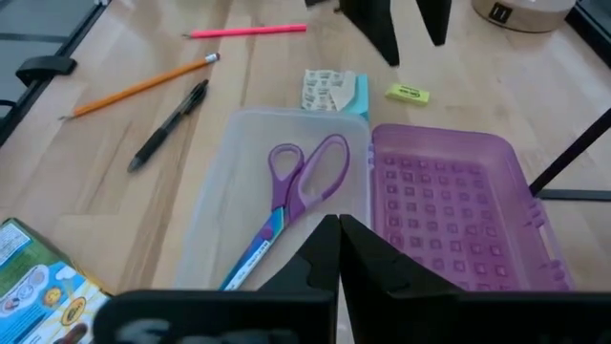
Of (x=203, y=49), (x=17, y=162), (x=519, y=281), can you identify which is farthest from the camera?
(x=203, y=49)

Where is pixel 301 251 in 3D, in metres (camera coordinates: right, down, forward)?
(-0.001, 0.019, 0.076)

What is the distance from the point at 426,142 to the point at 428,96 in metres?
0.088

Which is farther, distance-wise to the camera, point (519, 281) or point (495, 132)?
point (495, 132)

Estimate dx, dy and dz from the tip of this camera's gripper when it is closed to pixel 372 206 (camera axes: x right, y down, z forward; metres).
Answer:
(0.048, 0.011, 0.165)

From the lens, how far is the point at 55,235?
0.821ft

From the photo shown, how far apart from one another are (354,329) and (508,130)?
1.136 ft

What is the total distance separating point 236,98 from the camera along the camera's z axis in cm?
35.3

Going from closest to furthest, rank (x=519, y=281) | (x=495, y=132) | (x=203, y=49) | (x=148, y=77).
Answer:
(x=519, y=281), (x=495, y=132), (x=148, y=77), (x=203, y=49)

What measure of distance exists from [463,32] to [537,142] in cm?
21.6

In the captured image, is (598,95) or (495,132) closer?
(495,132)

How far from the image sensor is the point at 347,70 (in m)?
0.392

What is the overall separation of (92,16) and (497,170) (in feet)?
1.836

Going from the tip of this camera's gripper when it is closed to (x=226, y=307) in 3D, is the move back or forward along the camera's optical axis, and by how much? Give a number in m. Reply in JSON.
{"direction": "back", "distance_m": 0.074}

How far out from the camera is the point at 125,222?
260mm

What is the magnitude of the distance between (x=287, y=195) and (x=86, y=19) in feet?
1.345

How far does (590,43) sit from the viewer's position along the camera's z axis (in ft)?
1.470

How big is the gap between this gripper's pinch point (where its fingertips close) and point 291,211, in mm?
151

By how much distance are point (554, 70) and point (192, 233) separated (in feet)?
1.621

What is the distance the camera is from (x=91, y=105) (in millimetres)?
330

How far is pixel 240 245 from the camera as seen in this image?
0.250 metres

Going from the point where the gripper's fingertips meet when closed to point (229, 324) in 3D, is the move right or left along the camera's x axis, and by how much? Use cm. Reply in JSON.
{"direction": "left", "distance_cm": 2.0}

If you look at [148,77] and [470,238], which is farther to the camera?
[148,77]

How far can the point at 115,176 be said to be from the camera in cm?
28.5

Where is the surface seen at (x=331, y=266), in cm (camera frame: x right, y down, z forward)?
(0.5, 2.0, 6.8)

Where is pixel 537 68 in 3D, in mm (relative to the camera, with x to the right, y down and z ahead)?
(311, -142, 412)

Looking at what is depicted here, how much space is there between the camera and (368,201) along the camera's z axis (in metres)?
0.277
